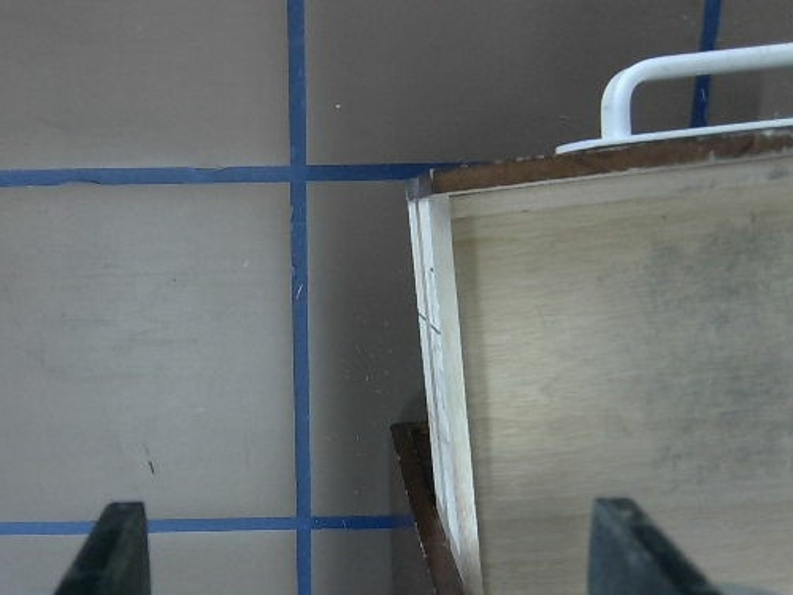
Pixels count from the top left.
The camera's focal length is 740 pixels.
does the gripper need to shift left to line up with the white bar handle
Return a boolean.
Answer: False
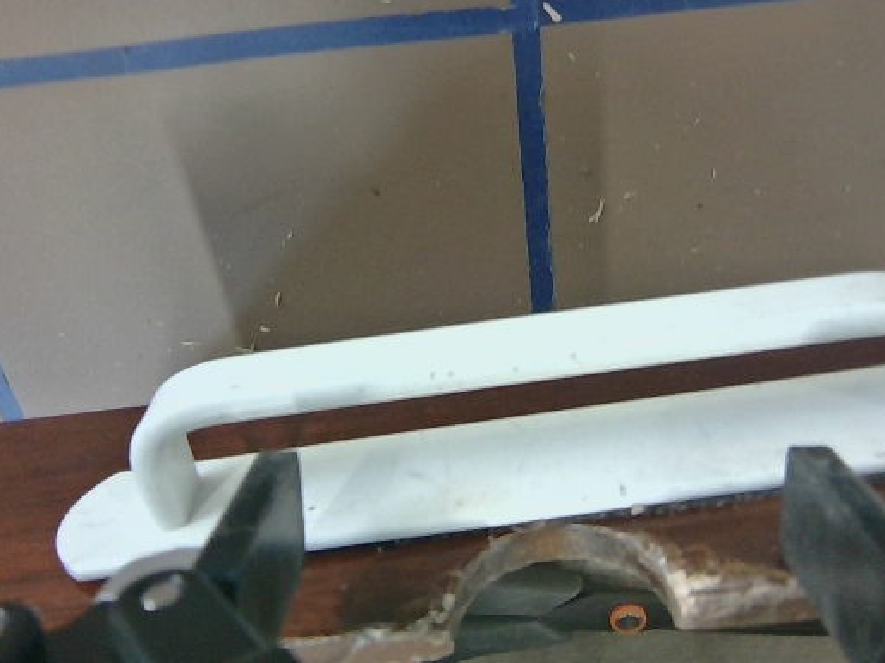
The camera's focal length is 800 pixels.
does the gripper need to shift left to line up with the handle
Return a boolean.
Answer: False
